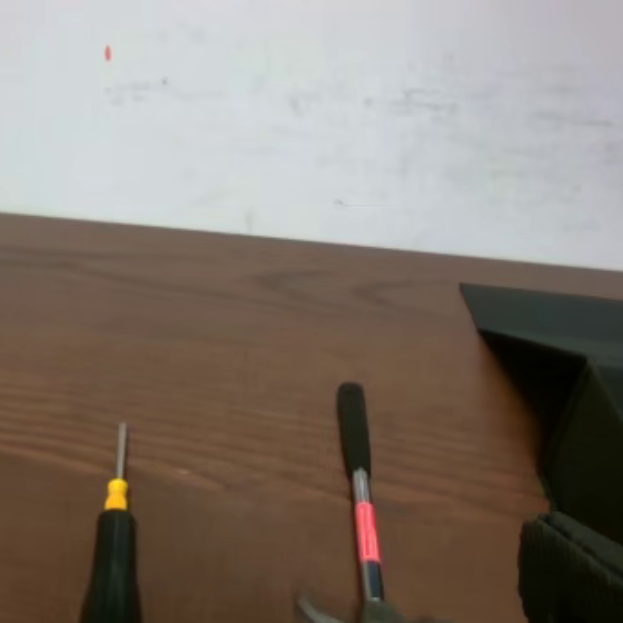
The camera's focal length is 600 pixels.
Straight-line range from the fingertips to the screwdriver at pixel <110, 576>: 186 mm.
